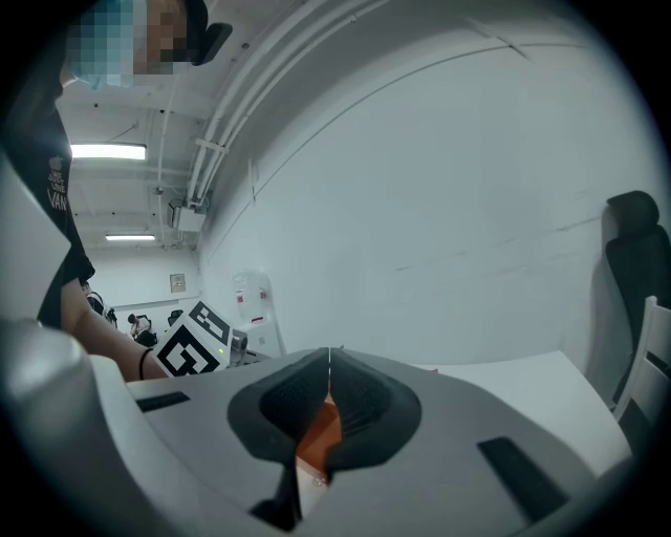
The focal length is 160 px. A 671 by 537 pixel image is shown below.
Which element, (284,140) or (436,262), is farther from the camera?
(284,140)

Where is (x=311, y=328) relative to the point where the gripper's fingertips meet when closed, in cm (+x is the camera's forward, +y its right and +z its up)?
(89.7, -14.2, -34.9)

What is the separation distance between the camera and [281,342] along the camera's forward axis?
1229 millimetres

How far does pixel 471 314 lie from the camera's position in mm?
493

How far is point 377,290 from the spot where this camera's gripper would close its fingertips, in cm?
66.1

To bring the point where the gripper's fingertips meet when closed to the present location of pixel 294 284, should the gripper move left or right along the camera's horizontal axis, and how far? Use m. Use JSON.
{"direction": "left", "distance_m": 0.278}

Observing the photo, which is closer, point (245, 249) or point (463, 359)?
point (463, 359)

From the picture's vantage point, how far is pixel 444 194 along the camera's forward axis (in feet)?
1.770

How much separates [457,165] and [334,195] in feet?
2.070

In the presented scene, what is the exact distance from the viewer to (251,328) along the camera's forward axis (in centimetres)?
109.1

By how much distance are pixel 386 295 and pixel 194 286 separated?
15.824ft

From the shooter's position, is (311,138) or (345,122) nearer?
(345,122)

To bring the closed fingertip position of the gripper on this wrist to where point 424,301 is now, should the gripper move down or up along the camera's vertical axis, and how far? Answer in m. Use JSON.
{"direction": "down", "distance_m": 0.088}

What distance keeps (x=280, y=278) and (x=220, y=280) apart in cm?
172.0

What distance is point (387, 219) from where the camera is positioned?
69.4 centimetres

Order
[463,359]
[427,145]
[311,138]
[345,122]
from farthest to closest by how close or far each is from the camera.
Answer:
[311,138] > [345,122] > [427,145] > [463,359]

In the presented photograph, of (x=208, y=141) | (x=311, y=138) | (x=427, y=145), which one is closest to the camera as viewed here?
(x=427, y=145)

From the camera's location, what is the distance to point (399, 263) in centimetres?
66.7

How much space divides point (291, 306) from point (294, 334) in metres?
0.213

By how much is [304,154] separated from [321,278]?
91.2 centimetres

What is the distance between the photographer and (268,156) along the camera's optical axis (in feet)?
4.291

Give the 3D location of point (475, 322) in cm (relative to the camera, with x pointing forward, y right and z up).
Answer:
(48.1, 55.3, -21.4)

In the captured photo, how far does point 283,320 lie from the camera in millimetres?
1193

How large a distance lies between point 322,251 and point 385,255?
380 millimetres

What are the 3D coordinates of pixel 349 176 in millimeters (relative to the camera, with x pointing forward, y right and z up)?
(801, 84, 504)

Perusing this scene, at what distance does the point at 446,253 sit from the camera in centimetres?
55.2

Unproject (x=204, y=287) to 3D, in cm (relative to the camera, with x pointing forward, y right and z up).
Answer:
(312.9, -306.6, -47.2)
